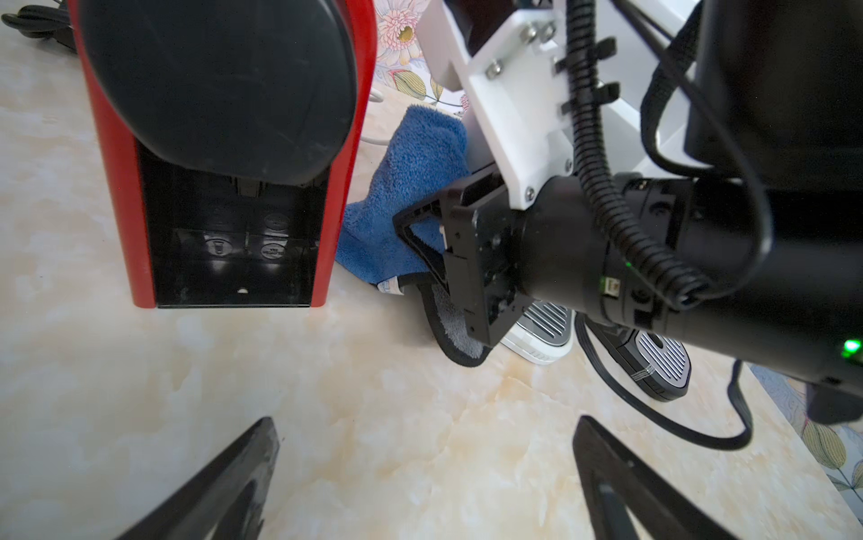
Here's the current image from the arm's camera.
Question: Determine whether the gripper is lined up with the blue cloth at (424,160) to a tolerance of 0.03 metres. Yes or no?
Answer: No

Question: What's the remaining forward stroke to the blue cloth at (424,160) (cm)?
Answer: The blue cloth at (424,160): 11.8 centimetres.

